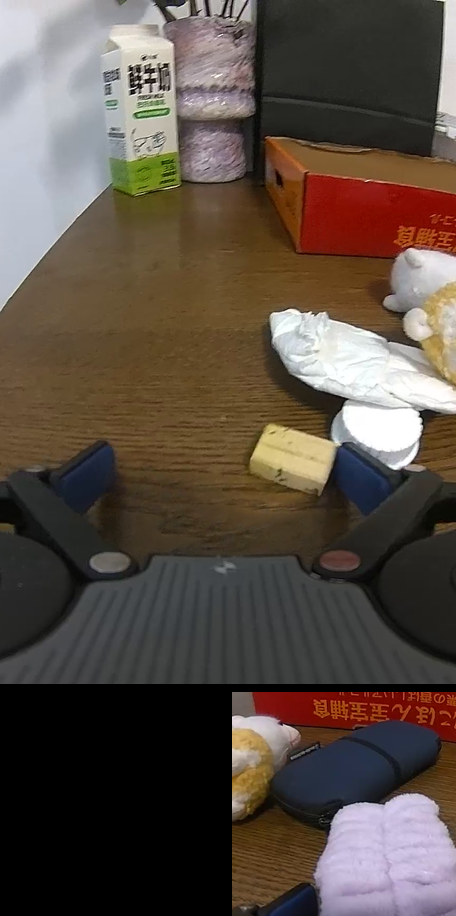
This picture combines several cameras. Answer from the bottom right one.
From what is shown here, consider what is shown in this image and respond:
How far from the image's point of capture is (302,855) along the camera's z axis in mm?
191

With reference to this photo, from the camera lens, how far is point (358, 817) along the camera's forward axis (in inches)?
6.05

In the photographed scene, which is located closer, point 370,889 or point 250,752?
point 370,889

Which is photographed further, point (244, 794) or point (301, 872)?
point (244, 794)

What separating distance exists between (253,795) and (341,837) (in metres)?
0.09

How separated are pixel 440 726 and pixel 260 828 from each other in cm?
18.7

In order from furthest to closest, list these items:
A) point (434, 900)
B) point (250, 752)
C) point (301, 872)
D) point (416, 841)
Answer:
1. point (250, 752)
2. point (301, 872)
3. point (416, 841)
4. point (434, 900)

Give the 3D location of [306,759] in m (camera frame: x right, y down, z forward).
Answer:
(-0.028, -0.031, 0.229)

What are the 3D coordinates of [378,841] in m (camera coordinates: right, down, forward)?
(0.014, 0.016, 0.135)

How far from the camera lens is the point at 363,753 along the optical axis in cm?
22.4

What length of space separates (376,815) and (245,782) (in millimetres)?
95

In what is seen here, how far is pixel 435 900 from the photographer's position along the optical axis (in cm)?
10.6

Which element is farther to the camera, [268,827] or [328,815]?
[268,827]

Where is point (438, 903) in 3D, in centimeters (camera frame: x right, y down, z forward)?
(3.3, 3.6, 10.5)

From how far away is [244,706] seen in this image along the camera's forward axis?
0.46 metres

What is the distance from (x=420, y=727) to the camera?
0.26 m

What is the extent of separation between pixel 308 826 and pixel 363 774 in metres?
0.05

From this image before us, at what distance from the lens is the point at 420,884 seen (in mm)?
112

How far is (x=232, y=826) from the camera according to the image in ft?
0.73

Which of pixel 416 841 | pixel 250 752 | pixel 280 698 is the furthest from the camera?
pixel 280 698

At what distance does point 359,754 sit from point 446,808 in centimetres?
7.2

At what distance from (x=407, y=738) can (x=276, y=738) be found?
103mm

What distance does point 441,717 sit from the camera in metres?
0.28
